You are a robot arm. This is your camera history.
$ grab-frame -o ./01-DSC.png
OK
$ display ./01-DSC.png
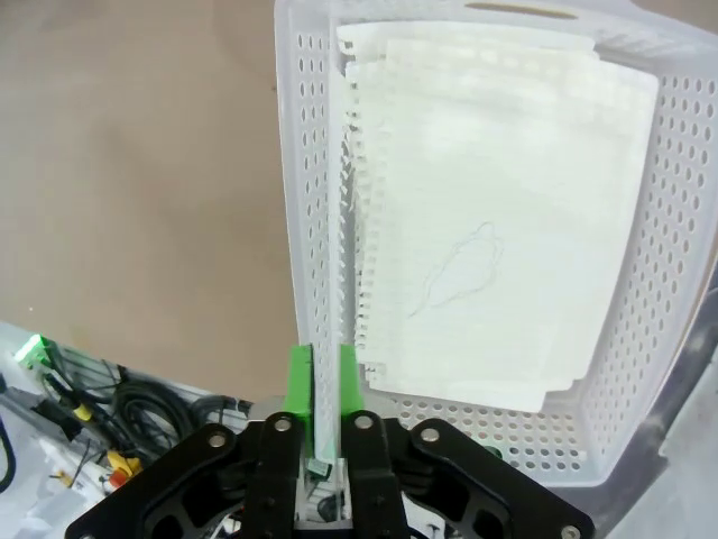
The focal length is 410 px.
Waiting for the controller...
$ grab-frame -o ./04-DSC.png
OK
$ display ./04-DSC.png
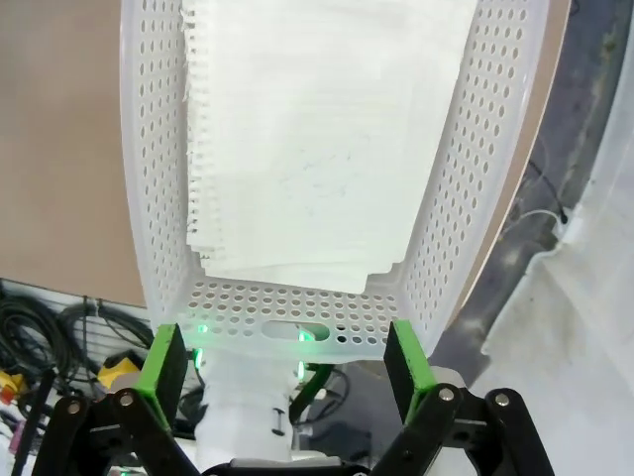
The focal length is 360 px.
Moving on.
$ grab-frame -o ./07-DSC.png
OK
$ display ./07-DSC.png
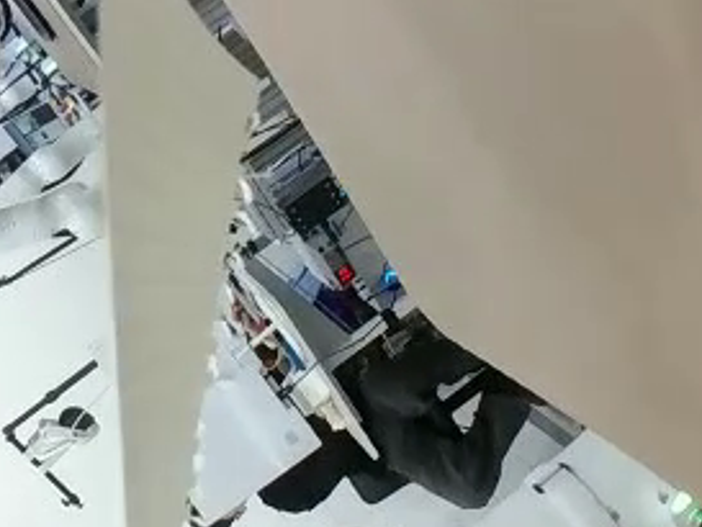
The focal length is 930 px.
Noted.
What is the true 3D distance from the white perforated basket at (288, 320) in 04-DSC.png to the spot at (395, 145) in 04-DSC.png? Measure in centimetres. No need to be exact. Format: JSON {"answer_cm": 16}
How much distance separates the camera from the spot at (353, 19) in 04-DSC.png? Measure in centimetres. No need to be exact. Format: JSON {"answer_cm": 20}
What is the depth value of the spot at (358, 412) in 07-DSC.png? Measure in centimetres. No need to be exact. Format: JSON {"answer_cm": 254}
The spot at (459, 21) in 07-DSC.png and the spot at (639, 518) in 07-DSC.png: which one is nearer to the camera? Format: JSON {"answer": "spot at (459, 21) in 07-DSC.png"}
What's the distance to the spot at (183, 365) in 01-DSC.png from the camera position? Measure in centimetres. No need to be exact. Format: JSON {"answer_cm": 37}
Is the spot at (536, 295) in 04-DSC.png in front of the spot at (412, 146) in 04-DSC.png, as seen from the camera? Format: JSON {"answer": false}
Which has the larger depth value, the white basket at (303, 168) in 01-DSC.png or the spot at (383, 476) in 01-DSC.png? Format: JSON {"answer": "white basket at (303, 168) in 01-DSC.png"}
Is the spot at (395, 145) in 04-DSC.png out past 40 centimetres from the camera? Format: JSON {"answer": false}
